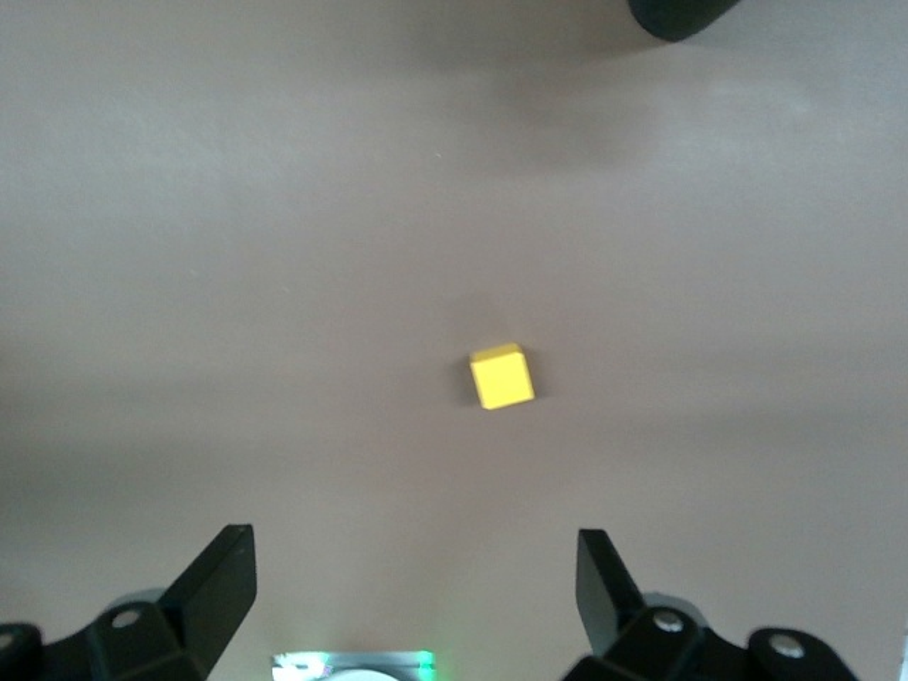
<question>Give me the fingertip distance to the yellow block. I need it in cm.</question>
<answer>38.9 cm.</answer>
